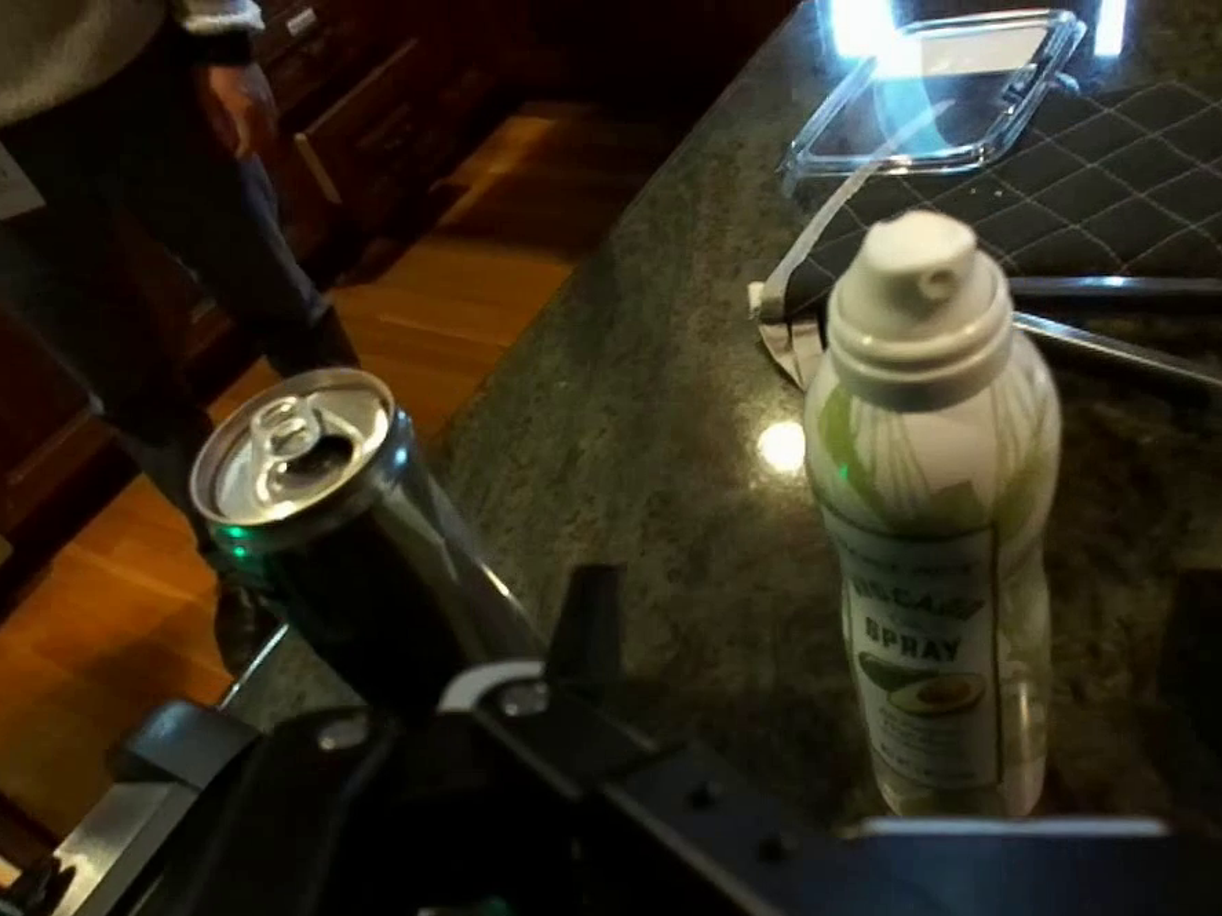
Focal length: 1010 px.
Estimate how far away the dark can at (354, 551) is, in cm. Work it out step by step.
Real span ≈ 5.3 cm
Opposite edges: (268, 602), (446, 497)
Span in pixels = √((446 − 268)² + (602 − 497)²) = 207 px
Distance = focal length × real span / span in pixels = 1010 × 5.3 / 207 = 25.9 cm
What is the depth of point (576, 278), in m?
0.56
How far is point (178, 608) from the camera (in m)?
1.71
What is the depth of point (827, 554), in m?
0.40
